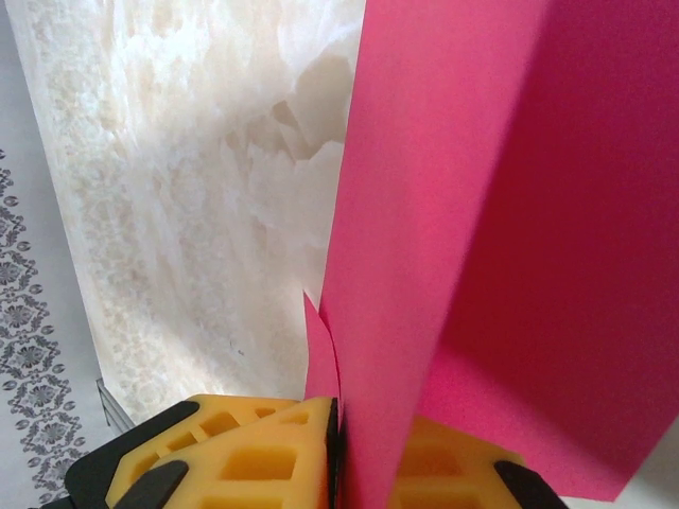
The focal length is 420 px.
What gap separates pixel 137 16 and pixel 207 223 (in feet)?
0.367

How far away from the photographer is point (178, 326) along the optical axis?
271 millimetres

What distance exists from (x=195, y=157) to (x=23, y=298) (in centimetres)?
50.3

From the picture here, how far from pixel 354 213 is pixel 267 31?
0.232 ft

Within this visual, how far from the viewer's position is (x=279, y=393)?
0.617ft

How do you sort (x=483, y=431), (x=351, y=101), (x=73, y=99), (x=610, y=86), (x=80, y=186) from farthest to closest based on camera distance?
(x=80, y=186), (x=73, y=99), (x=351, y=101), (x=483, y=431), (x=610, y=86)

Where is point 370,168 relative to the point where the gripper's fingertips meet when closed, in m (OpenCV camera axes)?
(0.007, -0.058, 0.012)

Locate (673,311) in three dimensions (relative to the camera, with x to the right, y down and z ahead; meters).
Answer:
(0.055, 0.009, 0.068)

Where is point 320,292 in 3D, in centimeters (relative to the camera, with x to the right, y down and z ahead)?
(-0.7, 1.2, 14.6)

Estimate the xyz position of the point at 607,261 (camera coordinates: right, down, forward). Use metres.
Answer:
(0.046, 0.000, 0.072)

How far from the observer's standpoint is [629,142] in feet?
0.215

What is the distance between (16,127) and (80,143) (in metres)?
0.253

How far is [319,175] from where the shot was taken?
132mm

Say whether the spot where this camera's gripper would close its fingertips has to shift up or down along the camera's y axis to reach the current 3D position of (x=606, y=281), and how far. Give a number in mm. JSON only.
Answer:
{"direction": "up", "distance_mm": 31}

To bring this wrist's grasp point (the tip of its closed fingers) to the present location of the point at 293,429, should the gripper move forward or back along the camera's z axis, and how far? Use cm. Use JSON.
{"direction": "back", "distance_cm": 2.0}

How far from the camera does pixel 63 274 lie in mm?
570

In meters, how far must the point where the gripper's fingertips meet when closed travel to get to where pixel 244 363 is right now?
0.126

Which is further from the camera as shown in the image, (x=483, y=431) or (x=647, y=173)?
(x=483, y=431)

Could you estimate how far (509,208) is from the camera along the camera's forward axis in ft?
0.255

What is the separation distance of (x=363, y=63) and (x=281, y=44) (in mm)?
39

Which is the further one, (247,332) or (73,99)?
(73,99)

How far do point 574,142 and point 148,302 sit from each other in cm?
31.0

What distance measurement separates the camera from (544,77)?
2.71 inches

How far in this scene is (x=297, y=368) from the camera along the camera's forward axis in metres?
0.171

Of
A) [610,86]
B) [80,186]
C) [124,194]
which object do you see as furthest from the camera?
[80,186]

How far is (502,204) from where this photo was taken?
0.256 feet

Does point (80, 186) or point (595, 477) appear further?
point (80, 186)
